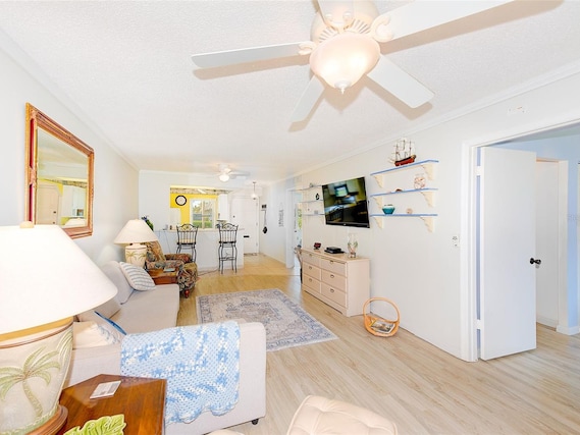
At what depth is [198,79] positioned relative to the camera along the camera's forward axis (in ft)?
6.08

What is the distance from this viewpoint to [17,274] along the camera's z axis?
2.43ft

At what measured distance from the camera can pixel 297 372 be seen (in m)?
2.28

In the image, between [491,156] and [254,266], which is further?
[254,266]

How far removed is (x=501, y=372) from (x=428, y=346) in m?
0.58

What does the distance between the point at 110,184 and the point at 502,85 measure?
14.4ft

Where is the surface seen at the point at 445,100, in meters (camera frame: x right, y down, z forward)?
(1.36, -1.03, 2.34)

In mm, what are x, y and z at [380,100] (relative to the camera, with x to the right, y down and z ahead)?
(776, -1014, 2276)

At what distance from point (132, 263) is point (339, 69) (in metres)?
3.55

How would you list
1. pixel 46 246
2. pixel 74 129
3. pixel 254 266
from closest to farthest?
pixel 46 246
pixel 74 129
pixel 254 266

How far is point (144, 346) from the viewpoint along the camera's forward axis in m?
1.33

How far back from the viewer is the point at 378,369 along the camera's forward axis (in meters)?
2.34

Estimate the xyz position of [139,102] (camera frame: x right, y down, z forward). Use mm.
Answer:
(-1330, -1009, 2191)

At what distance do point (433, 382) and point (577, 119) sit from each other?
218cm

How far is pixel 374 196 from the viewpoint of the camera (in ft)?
11.7

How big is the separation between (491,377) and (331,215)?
9.35 ft

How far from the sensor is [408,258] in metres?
3.13

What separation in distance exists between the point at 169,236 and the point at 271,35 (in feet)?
18.1

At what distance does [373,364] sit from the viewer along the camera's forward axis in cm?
242

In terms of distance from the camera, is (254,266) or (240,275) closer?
(240,275)

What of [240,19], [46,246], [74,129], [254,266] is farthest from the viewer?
[254,266]

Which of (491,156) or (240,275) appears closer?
(491,156)

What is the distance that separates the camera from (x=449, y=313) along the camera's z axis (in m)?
2.66
